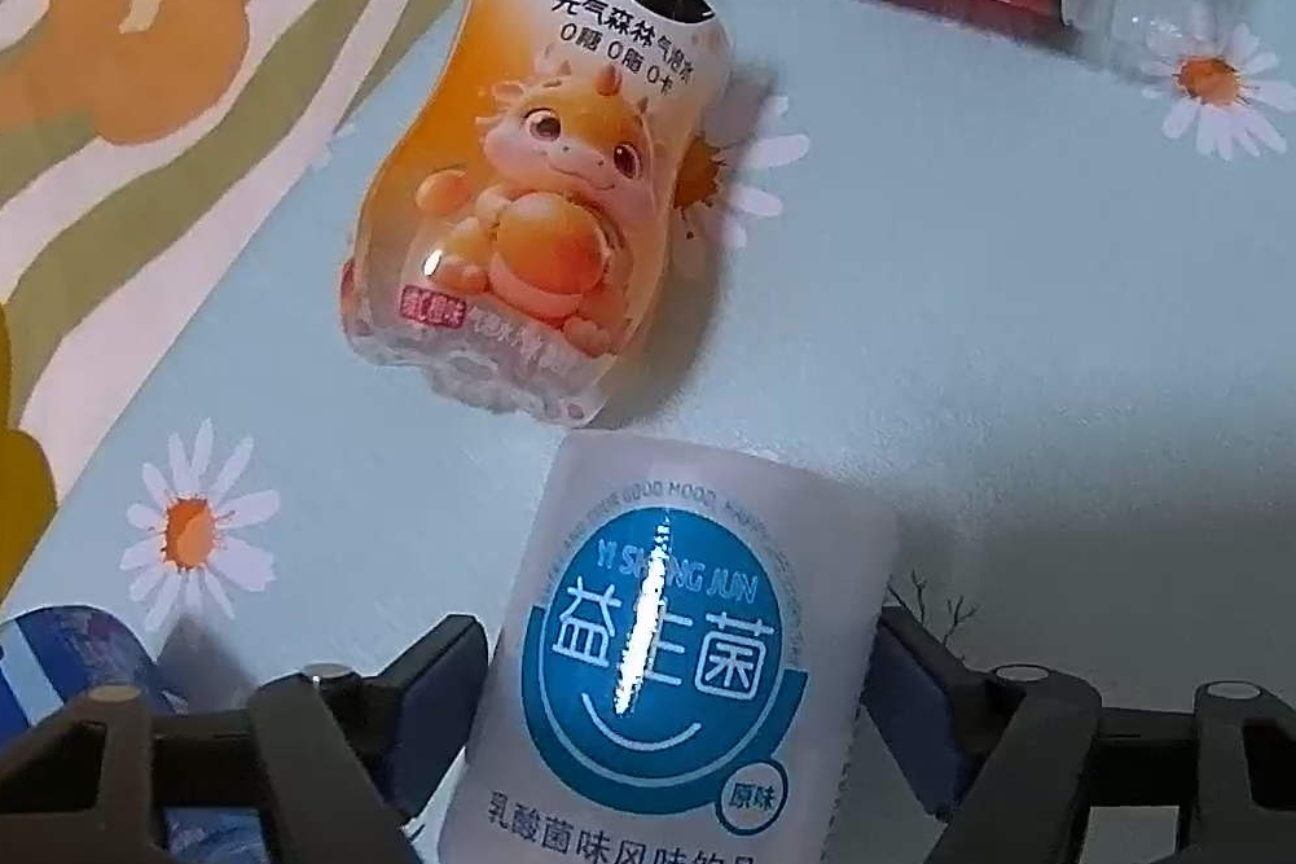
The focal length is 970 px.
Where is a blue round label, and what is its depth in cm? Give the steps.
Position in the image: (663, 682)
Endpoints: (554, 772), (762, 564)
Span in pixels = √((762 − 554)² + (772 − 564)²) = 294 px
True span ≈ 3.8 cm
Depth = focal length × true span / span in pixels = 970 × 3.8 / 294 = 12.5 cm
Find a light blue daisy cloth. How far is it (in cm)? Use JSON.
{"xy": [1260, 360], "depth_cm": 16.6}
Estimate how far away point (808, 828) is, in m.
0.118
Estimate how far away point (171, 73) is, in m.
0.539
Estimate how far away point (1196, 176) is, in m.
0.179
